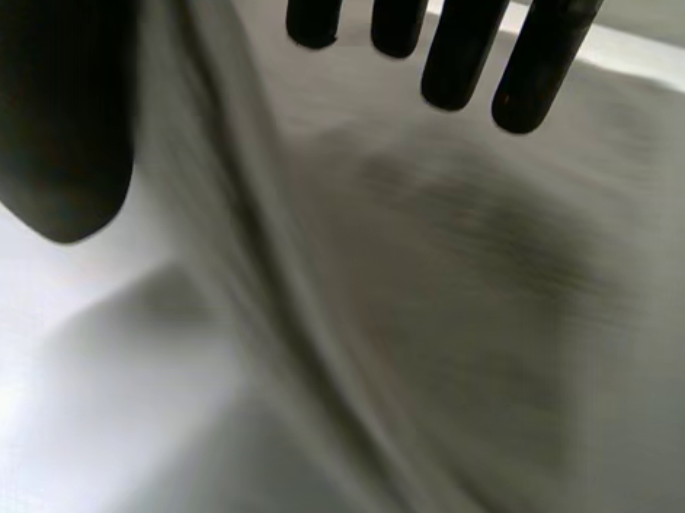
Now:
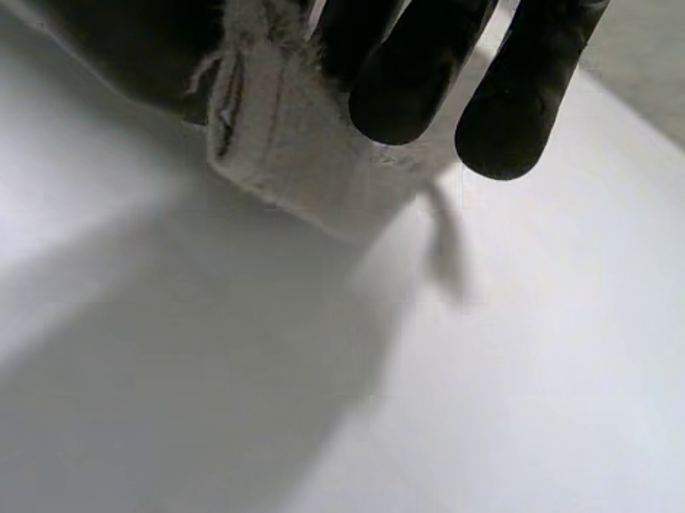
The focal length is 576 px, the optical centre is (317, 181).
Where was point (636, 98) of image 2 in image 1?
out of view
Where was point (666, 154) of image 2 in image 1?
out of view
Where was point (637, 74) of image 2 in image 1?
out of view
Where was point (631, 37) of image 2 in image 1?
out of view
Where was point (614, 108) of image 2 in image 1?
out of view
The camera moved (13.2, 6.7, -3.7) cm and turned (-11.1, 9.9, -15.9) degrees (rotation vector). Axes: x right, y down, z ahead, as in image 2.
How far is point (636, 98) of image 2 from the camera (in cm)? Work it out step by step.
In image 1: out of view, so can't triangulate
Depth by eye ≈ 58.9 cm
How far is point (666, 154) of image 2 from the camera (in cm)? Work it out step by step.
In image 1: out of view, so can't triangulate
Depth by eye ≈ 54.5 cm
